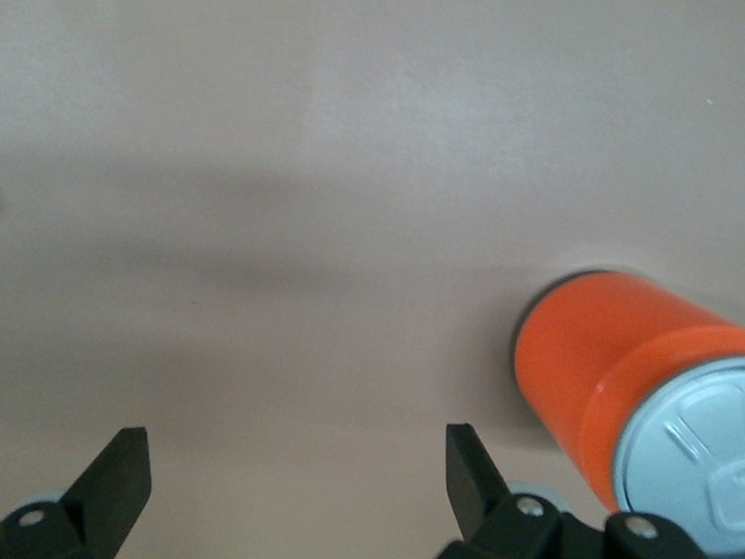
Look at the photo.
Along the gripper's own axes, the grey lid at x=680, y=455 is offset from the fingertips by 25.3 centimetres to the right, 10.3 centimetres down and 16.6 centimetres forward.
